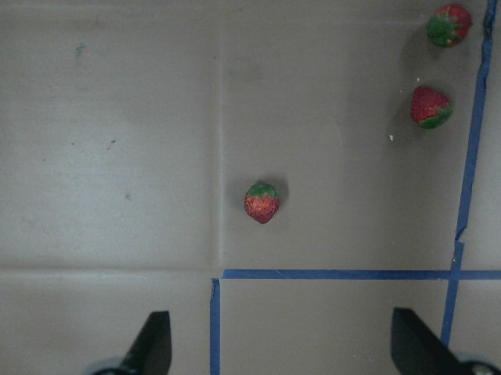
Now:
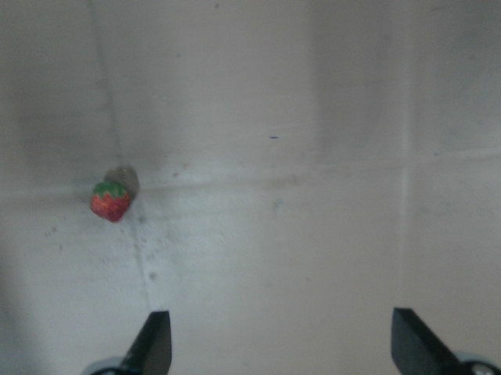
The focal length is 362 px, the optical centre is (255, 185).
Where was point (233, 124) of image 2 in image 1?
out of view
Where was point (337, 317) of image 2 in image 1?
[144, 186]
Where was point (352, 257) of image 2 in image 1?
[158, 117]
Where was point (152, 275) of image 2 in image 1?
out of view
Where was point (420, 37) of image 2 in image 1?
out of view
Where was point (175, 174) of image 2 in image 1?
out of view
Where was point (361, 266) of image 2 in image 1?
[168, 128]
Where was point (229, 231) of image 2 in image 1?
[30, 74]
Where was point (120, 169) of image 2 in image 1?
out of view
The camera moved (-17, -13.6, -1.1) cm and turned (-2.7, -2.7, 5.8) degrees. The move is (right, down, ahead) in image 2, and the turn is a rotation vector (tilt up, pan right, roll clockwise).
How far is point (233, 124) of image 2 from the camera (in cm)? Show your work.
Match in image 1: out of view, so can't triangulate
Estimated depth ≈ 30.8 cm
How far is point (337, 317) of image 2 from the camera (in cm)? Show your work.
Match in image 1: (144, 186)
Lens distortion: small
Corrected for the turn = (144, 186) rotated by (2.7, 2.7, -5.8) degrees = (162, 179)
Disparity in x = 162 - 337 = -175 px
Pixels from centre = 162 - 255 = -93 px
Depth = (focal length · move right - pixels from centre · move ahead) / disparity = (362 · (-17) - (-93) · (-1.1)) / (-175) = (-6154 - 102.3) / (-175) = -6256.3 / (-175) = 35.8 cm
